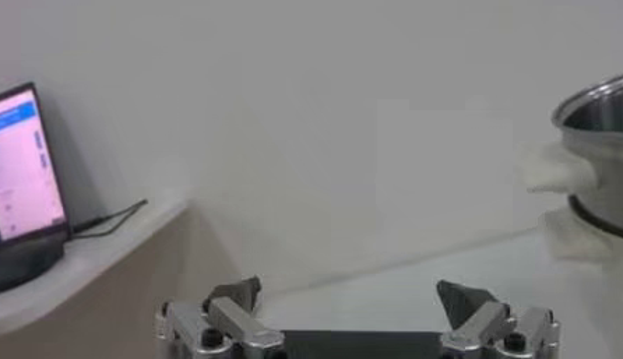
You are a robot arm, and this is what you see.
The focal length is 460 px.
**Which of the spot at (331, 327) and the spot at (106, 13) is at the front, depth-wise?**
the spot at (331, 327)

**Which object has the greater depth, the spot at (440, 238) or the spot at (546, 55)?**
the spot at (440, 238)

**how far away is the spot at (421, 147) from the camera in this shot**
66.8 centimeters

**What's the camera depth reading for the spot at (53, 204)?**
74.3 centimeters

